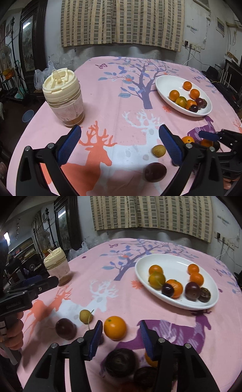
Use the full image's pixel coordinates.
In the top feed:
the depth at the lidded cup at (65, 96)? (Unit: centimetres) 14.9
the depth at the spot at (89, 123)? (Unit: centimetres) 21.7
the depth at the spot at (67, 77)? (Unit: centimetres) 16.6
